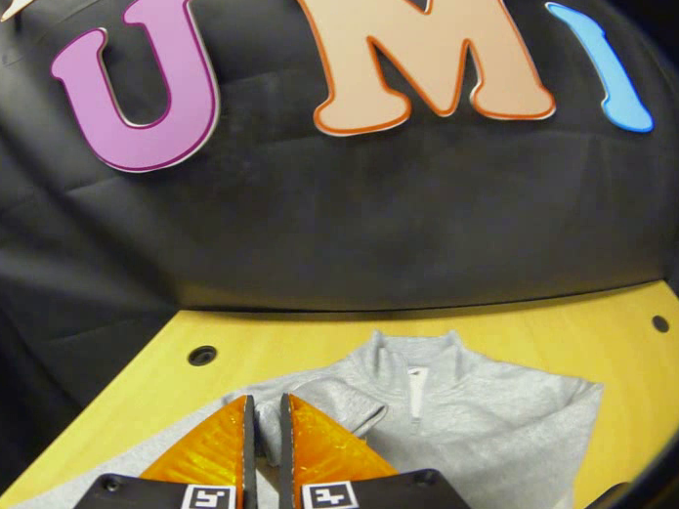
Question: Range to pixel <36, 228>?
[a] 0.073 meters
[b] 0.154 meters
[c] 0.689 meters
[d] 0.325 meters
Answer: d

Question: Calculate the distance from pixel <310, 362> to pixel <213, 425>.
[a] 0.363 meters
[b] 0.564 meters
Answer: a

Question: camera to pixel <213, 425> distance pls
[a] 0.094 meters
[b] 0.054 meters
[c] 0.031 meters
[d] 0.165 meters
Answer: a

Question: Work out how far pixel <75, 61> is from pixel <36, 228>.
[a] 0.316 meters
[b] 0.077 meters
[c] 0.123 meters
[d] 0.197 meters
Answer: a

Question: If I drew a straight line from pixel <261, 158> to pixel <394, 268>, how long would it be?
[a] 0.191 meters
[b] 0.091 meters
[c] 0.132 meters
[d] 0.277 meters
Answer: d

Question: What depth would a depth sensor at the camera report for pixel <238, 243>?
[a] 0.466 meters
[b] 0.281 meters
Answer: a

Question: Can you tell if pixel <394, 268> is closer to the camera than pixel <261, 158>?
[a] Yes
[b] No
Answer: b

